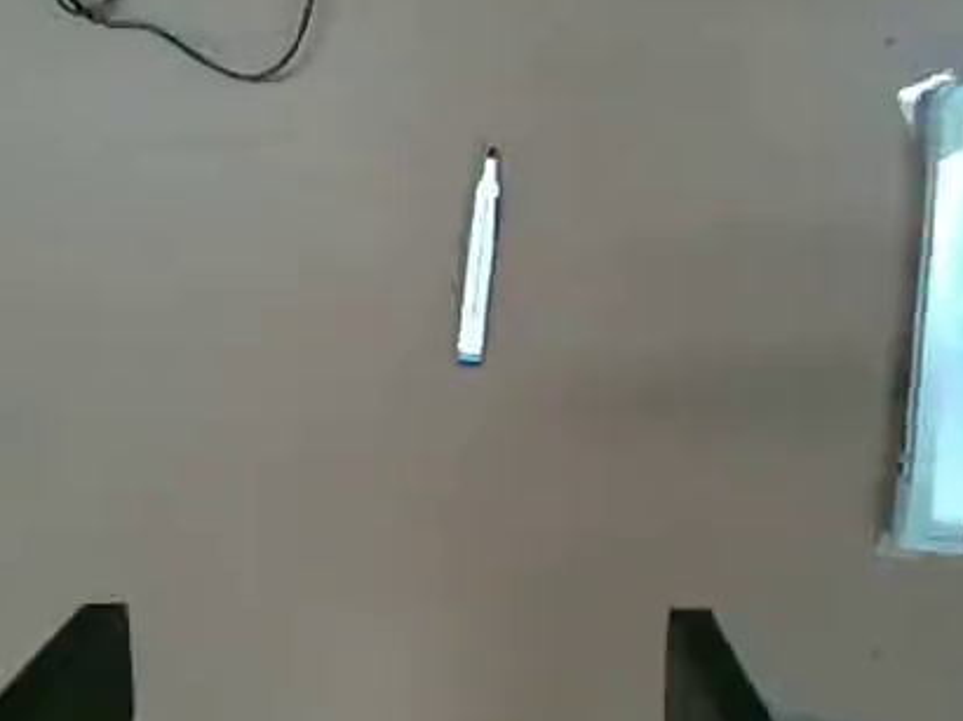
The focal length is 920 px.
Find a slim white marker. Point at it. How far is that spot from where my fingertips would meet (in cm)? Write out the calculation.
Where the fingertips would meet: pixel (404, 621), depth ~ 15.6 cm
Slim white marker: pixel (487, 193), depth ~ 57.1 cm
Ahead = object depth - fingertip depth = 57.1 - 15.6 = 41.5 cm
Right of the fingertips ~ 3.0 cm
Down from the fingertips ~ -13.3 cm
Distance = sqrt(ahead**2 + right**2 + down**2) = sqrt(41.5**2 + 3.0**2 + (-13.3)**2) = 43.7 cm
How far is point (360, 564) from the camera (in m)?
0.613
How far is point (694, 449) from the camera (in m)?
0.591
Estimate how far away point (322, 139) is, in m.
0.571
